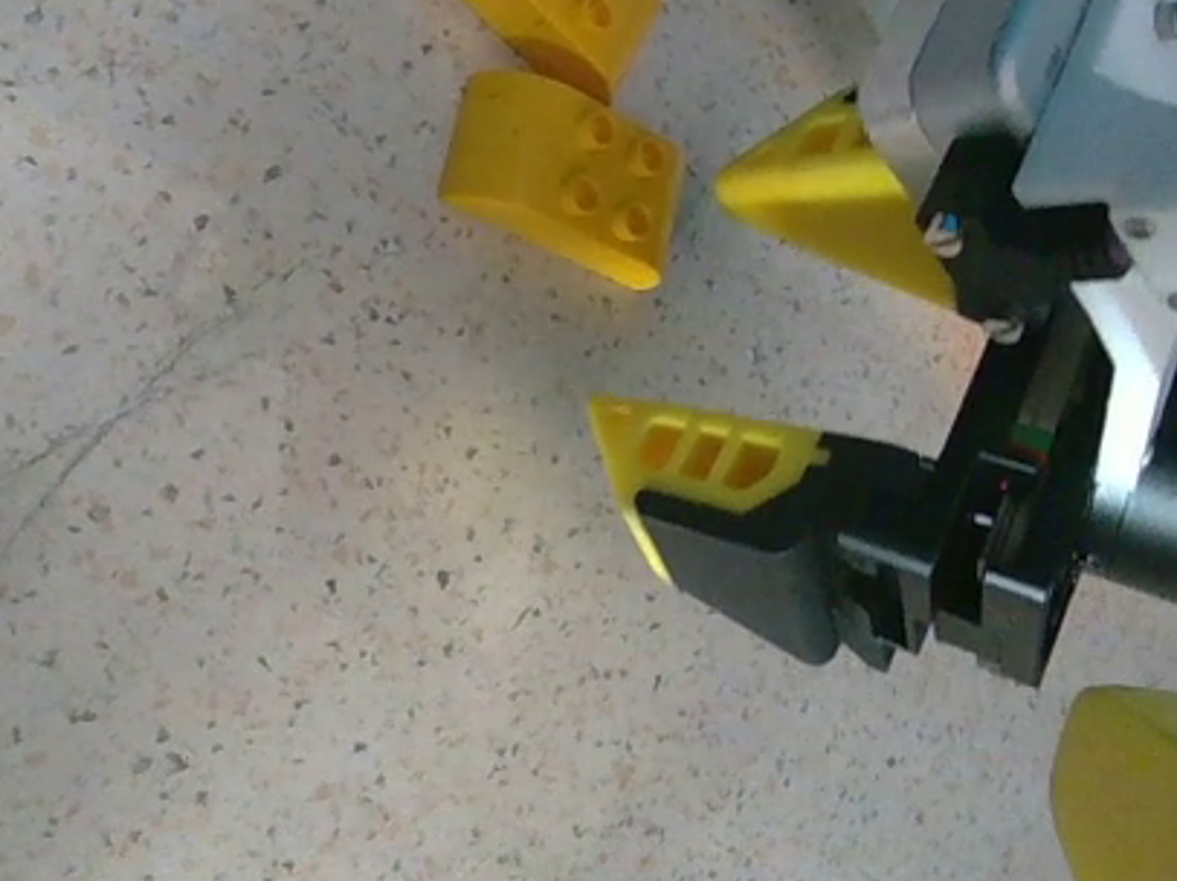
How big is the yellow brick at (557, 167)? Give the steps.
True span: about 5.7 cm
Opposite edges: (457, 122), (673, 220)
Span in the image = sqrt((673 - 457)^2 + (220 - 122)^2) = 237 px
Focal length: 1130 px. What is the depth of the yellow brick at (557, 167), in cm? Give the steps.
Distance from the camera = focal length * true span / span in the image = 1130 * 5.7 / 237 = 27.2 cm
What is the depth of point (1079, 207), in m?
0.146
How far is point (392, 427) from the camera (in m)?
0.248
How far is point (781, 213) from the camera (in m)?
0.266
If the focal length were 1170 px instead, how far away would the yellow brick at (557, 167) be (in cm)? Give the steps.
Distance from the camera = focal length * true span / span in the image = 1170 * 5.7 / 237 = 28.1 cm
